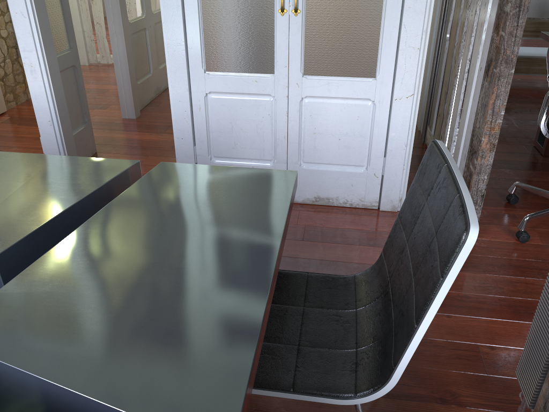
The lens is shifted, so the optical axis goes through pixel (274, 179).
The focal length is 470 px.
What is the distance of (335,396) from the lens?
1.04m

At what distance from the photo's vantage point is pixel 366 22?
2.22m

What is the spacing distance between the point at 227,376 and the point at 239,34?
1823 millimetres

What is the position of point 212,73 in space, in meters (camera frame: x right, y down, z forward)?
(-0.32, -0.54, 2.43)

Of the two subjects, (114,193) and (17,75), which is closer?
(114,193)

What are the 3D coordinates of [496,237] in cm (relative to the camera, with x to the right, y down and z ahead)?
(112, 29, 240)

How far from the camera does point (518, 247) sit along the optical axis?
2332 millimetres

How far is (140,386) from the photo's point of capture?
0.83 metres

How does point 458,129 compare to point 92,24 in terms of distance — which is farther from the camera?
point 92,24

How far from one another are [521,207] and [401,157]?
2.63 ft

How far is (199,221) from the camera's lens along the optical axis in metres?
1.31

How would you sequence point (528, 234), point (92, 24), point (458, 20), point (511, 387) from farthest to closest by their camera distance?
point (92, 24), point (458, 20), point (528, 234), point (511, 387)

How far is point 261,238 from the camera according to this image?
4.06 feet

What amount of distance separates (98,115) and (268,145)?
207cm

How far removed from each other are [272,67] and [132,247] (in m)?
1.43

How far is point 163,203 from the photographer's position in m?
1.40

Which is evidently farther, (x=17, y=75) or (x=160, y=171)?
(x=17, y=75)

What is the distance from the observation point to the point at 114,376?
33.6 inches

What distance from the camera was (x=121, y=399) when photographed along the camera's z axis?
31.9 inches

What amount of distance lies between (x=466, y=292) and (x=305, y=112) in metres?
1.14

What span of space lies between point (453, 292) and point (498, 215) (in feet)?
2.54

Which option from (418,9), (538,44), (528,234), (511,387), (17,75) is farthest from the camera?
(538,44)

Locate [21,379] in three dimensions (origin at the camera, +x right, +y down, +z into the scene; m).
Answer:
(-0.47, 0.37, 0.88)
